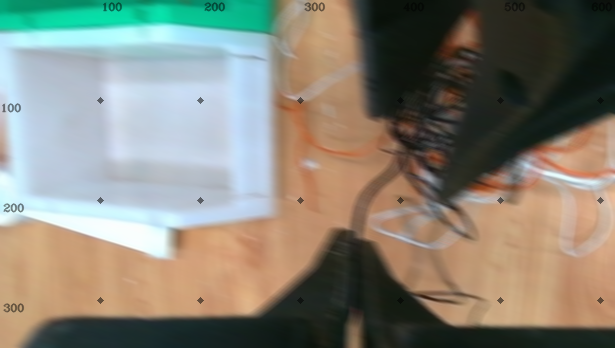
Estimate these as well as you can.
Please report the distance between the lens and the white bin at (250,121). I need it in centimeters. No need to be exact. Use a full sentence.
The distance between the camera and the white bin at (250,121) comes out to 30 centimeters.
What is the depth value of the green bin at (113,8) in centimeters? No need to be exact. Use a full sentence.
By my estimate, the green bin at (113,8) is 28 centimeters from the camera.
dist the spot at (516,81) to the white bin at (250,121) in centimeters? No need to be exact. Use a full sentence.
The segment joining the spot at (516,81) and the white bin at (250,121) has a length of 23 centimeters.
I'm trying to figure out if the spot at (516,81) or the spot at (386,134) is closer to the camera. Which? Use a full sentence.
Of the spot at (516,81) and the spot at (386,134), the camera is closer to the spot at (516,81).
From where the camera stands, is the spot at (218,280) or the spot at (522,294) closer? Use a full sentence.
Weighing the spot at (218,280) against the spot at (522,294) for camera distance, the nearer is the spot at (522,294).
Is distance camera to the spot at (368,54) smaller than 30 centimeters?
yes
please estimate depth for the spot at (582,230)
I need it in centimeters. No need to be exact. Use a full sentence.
The depth of the spot at (582,230) is 26 centimeters.
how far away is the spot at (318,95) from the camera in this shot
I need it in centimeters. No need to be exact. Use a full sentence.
The camera is separated from the spot at (318,95) by 32 centimeters.
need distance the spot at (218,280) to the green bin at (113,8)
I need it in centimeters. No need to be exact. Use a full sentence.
The spot at (218,280) and the green bin at (113,8) are 21 centimeters apart.
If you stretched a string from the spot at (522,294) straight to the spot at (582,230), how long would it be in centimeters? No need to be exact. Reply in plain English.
Straight-line distance, the spot at (522,294) to the spot at (582,230): 6 centimeters.
